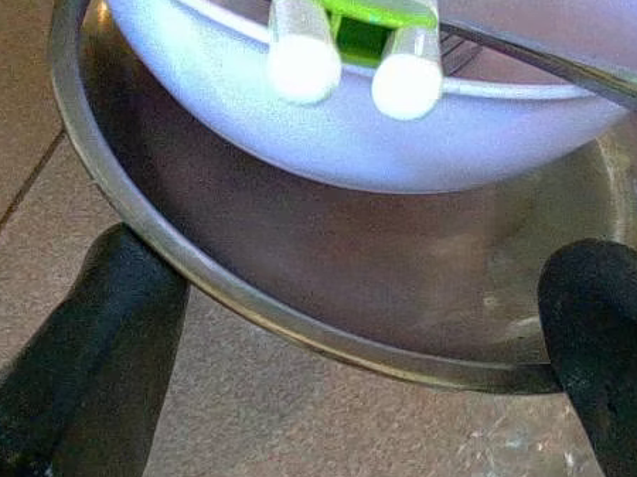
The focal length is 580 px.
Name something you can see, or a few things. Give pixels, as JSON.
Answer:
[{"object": "steel plate", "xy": [339, 329]}]

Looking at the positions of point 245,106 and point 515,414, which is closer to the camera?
point 245,106

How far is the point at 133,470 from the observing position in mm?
74

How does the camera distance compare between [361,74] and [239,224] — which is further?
[239,224]

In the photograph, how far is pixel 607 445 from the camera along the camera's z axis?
78 millimetres

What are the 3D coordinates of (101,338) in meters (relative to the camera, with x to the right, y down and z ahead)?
(-0.026, 0.012, 0.069)

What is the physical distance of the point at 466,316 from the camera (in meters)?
0.141

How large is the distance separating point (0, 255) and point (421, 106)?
0.109 m

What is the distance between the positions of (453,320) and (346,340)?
50mm

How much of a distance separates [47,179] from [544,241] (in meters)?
0.133

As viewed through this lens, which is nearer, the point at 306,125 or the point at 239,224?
the point at 306,125

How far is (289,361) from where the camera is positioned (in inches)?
5.14

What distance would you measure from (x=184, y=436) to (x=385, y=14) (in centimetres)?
9.1

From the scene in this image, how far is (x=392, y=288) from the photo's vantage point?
0.142 m

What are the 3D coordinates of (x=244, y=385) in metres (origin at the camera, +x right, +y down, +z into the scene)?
(-0.017, 0.033, 0.126)

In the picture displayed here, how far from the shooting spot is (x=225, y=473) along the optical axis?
11.7 centimetres

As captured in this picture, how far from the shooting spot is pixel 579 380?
8.7 centimetres

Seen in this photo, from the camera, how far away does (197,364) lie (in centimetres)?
12.7
